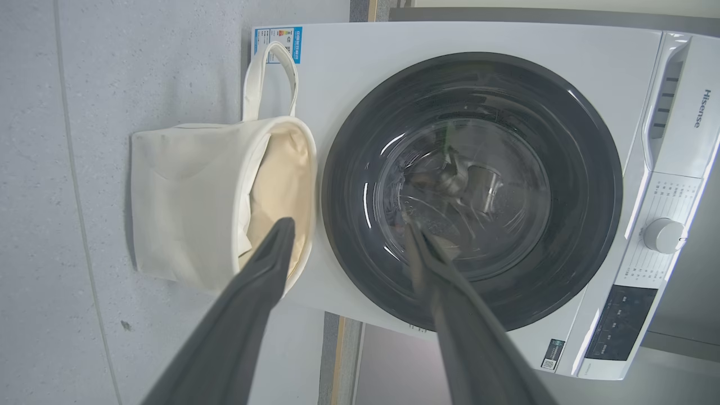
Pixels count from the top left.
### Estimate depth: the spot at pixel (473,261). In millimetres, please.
Approximately 509 mm.

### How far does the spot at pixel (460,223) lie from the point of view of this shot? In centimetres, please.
Depth: 53.7 cm.

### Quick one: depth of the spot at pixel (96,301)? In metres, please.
It's roughly 0.402 m from the lens.

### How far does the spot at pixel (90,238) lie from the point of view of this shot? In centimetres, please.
Somewhere near 38.3 cm.

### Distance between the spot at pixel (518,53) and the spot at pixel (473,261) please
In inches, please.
Somewhere around 13.9 in.

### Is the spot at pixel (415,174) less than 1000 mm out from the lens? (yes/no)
Yes

